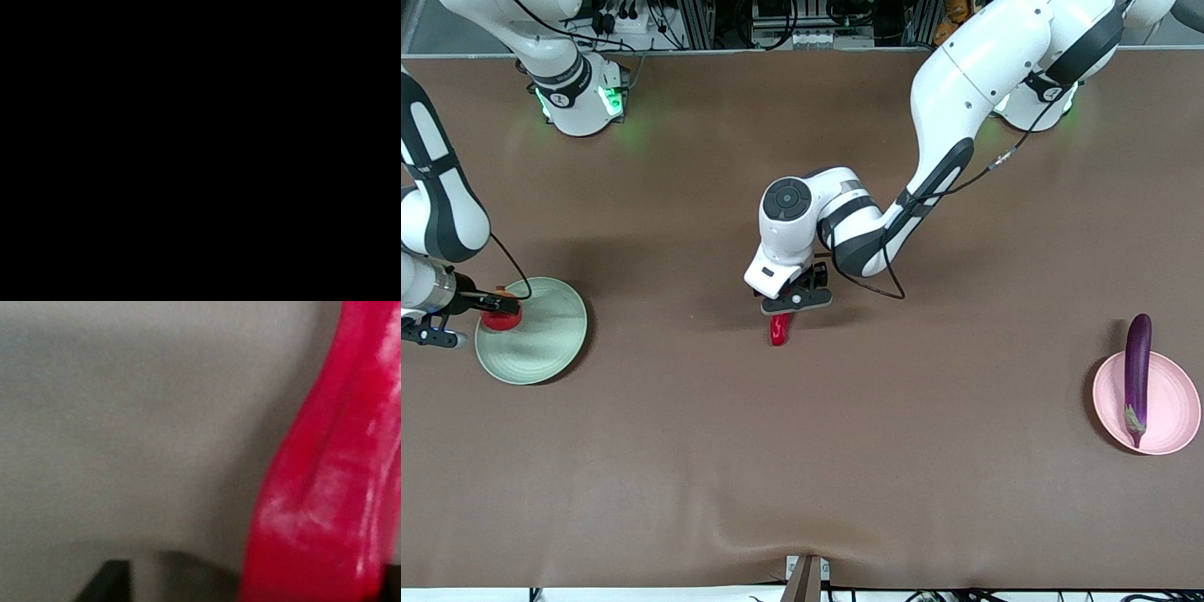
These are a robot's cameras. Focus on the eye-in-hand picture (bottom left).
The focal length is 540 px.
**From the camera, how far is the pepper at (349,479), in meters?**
approx. 0.133 metres

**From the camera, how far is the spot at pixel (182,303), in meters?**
approx. 0.154 metres

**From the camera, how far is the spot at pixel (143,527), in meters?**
approx. 0.168 metres

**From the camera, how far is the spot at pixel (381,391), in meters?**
approx. 0.130 metres

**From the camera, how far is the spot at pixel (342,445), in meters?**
approx. 0.133 metres

